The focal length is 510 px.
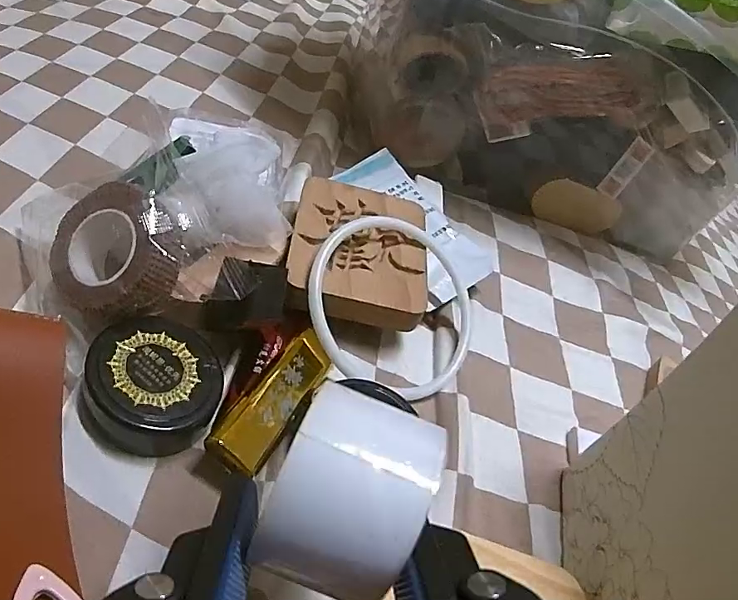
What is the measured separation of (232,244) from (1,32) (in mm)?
333

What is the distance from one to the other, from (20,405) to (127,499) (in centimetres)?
5.2

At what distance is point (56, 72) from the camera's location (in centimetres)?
28.5

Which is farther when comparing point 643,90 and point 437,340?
point 643,90

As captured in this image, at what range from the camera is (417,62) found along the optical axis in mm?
303

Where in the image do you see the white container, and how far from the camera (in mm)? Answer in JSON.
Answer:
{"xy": [735, 454], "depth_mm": 122}

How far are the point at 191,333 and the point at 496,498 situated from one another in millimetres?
139

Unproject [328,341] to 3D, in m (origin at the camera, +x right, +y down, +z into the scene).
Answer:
(-0.016, 0.017, 0.201)

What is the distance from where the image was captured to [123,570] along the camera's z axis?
12.4 centimetres

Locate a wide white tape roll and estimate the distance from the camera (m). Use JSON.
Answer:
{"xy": [349, 484], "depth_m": 0.087}

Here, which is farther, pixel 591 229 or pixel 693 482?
pixel 591 229

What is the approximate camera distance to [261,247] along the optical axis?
209 millimetres

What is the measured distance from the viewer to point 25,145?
22.8 centimetres

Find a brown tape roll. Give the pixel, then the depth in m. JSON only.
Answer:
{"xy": [108, 248], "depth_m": 0.165}

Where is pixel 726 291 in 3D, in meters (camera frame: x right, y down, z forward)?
(0.378, -0.021, 0.442)

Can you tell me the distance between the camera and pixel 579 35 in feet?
0.887

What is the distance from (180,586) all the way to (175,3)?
0.518 metres

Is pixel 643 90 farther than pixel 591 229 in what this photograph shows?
No

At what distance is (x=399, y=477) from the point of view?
90mm

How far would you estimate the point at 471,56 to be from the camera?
293 mm
